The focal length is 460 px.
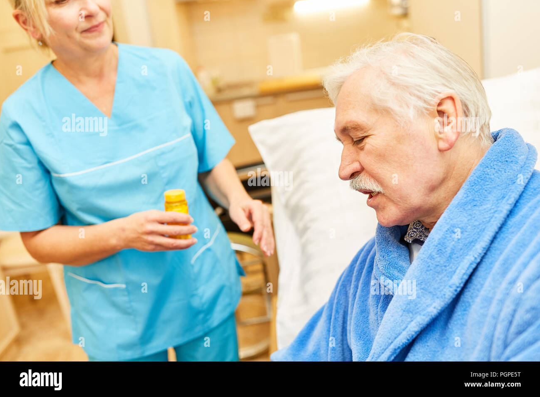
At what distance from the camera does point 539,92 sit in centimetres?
120

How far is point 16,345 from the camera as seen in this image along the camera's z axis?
244 cm

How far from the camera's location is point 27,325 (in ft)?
8.86

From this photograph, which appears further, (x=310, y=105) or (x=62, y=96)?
(x=310, y=105)

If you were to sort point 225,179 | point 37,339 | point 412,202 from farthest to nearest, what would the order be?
1. point 37,339
2. point 225,179
3. point 412,202

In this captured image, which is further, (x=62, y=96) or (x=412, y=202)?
(x=62, y=96)

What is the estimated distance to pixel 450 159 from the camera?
74 cm

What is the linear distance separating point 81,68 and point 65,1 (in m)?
0.15

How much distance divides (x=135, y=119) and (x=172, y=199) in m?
0.27

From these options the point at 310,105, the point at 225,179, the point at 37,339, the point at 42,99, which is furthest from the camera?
the point at 310,105

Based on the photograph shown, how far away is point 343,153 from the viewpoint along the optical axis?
81 cm

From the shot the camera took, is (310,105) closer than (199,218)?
No

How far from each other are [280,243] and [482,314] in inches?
36.4

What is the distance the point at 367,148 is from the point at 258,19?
395cm

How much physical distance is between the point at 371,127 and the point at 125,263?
67 cm

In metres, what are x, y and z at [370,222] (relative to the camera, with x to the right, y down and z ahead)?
(0.27, 0.07, 1.26)

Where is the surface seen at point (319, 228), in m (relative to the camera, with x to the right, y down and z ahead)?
(0.14, 0.09, 1.33)

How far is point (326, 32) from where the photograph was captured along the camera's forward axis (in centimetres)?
429

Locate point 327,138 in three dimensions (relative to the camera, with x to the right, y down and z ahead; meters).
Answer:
(0.18, -0.19, 1.44)

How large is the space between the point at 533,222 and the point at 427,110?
0.22m

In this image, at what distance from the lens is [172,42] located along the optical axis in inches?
134

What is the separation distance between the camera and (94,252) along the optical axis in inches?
39.8

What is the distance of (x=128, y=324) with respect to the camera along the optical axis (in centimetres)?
112
